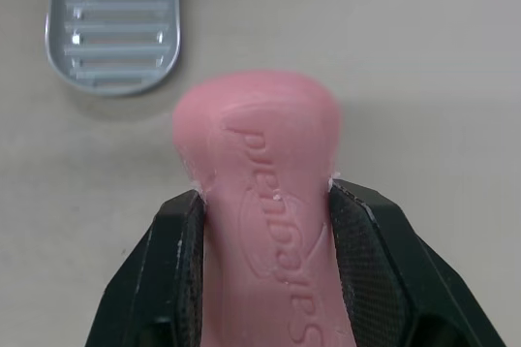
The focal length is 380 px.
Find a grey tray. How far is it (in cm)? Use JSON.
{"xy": [112, 34], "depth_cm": 16.7}
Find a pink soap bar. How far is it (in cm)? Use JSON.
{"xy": [257, 133], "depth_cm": 8.7}
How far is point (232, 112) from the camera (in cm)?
8.7
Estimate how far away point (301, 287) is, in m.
0.088
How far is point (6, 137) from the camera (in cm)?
15.0
